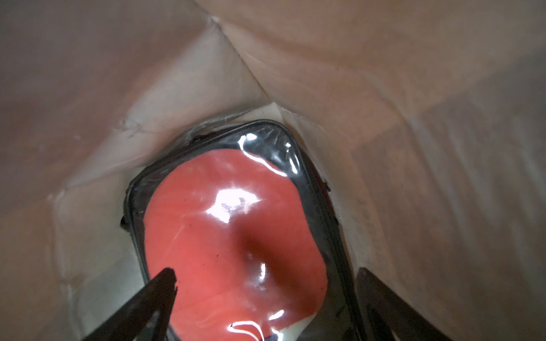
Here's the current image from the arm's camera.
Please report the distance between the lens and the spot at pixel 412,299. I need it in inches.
5.4 inches.
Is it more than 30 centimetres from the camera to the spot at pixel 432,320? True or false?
False.
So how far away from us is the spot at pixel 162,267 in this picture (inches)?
6.9 inches.
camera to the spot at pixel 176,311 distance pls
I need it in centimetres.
16.9 centimetres.
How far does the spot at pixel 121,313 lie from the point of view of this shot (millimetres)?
64 millimetres.
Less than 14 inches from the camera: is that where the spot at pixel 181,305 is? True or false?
True.
